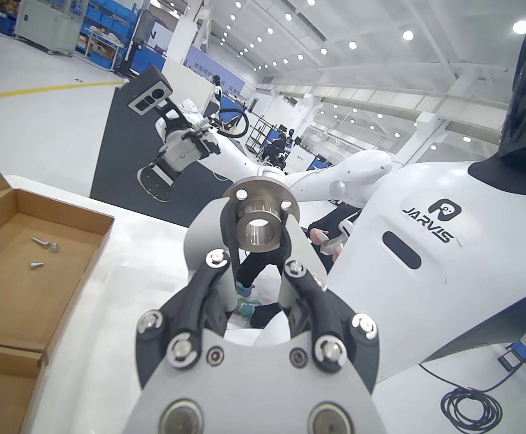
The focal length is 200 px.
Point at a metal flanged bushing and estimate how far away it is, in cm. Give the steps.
Pixel: (264, 201)
Endpoints: (253, 176), (276, 247)
Apparent span = √((276 − 253)² + (247 − 176)²) = 75 px
True span ≈ 5.1 cm
Distance from the camera = focal length × true span ÷ apparent span = 200 × 5.1 ÷ 75 = 13.6 cm
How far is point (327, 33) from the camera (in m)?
5.35
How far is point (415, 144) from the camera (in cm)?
539.5
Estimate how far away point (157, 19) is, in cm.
505.0
